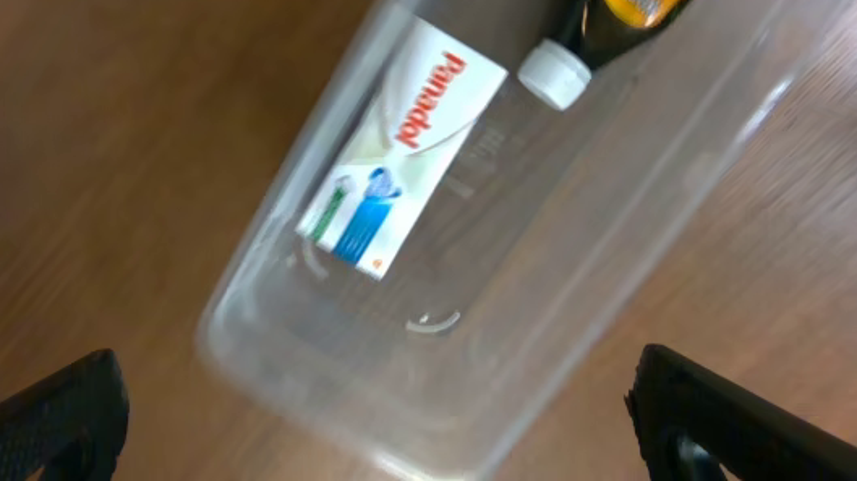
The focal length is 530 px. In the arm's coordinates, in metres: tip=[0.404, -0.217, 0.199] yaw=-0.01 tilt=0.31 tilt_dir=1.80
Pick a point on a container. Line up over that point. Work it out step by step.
Container: at (417, 361)
Where the gripper would land: (408, 208)
Gap right in the image ≈ 0.006 m
Gap up in the image ≈ -0.100 m
Image right, in the arm's axes = (cos(yaw), sin(yaw)) = (cos(-0.01), sin(-0.01)) = (1.000, -0.010)
Image up, in the arm's axes = (-sin(yaw), cos(yaw)) = (0.010, 1.000)
Move = gap right × image right + gap up × image up = 0.006 × (1.000, -0.010) + (-0.100) × (0.010, 1.000) = (0.005, -0.100) m
New position = tip + move = (0.404, -0.217) + (0.005, -0.100) = (0.409, -0.317) m
Length of the move = √(0.005² + (-0.100)²) = 0.100 m
Lined up before moving (within 0.02 m)? 0.100 ≥ 0.02, so no
